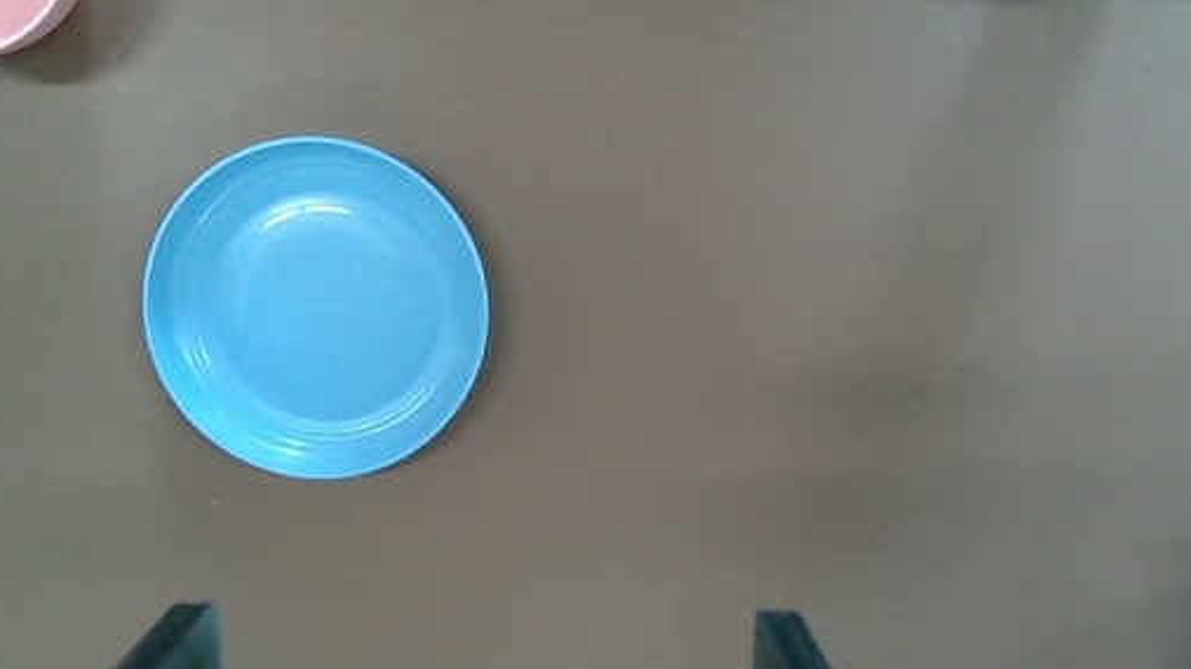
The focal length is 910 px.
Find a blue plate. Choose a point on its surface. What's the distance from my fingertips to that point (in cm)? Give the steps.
Where the fingertips would meet: at (495, 632), depth: about 16.4 cm
Blue plate: at (318, 285), depth: about 53.6 cm
Forward = object depth - fingertip depth = 53.6 - 16.4 = 37.2 cm
Right of the fingertips: about -12.9 cm
Down from the fingertips: about -7.0 cm
Total distance = sqrt(forward^2 + right^2 + down^2) = sqrt(37.2^2 + (-12.9)^2 + (-7.0)^2) = 40.0 cm
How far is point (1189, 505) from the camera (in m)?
0.559
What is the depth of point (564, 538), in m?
0.559
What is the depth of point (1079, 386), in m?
0.550
